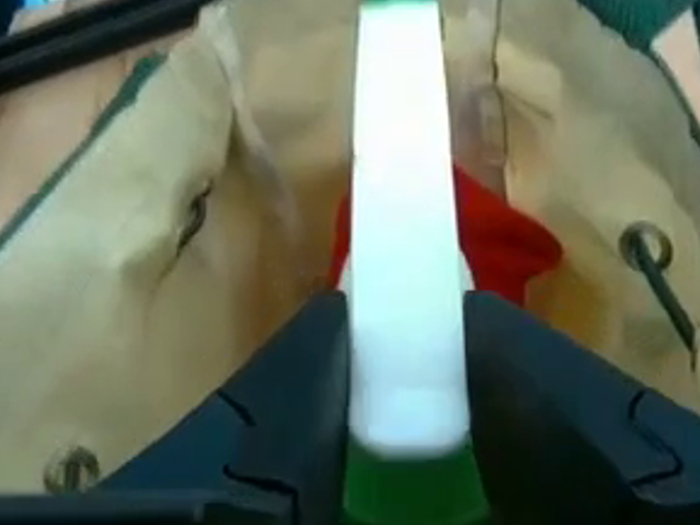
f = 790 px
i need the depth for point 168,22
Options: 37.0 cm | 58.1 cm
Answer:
58.1 cm
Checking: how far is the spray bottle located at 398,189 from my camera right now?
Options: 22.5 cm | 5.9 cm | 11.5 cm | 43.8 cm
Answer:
11.5 cm
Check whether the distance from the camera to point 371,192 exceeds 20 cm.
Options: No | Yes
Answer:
No
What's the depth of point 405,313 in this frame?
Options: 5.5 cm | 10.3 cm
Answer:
10.3 cm
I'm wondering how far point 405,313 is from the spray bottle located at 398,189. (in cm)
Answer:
2.1 cm
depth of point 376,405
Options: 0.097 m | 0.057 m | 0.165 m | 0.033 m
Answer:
0.097 m
